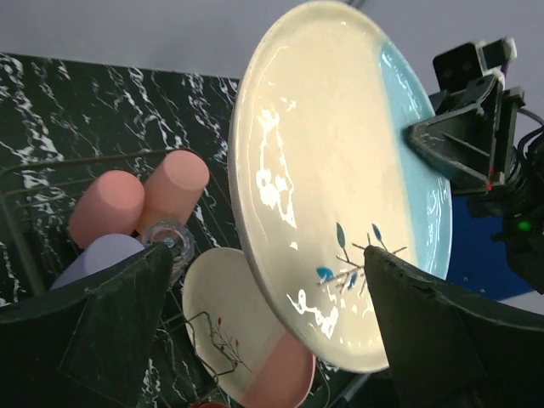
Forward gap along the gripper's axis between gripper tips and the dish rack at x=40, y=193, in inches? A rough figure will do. Something like 9 inches.
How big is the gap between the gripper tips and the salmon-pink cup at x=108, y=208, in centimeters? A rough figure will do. It's 28 centimeters.
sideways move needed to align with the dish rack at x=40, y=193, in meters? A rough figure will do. From here, 0.32 meters to the left.
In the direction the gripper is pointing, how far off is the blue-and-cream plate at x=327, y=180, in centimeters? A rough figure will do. 4 centimeters ahead.
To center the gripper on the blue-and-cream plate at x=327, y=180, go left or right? From what I can see, right.
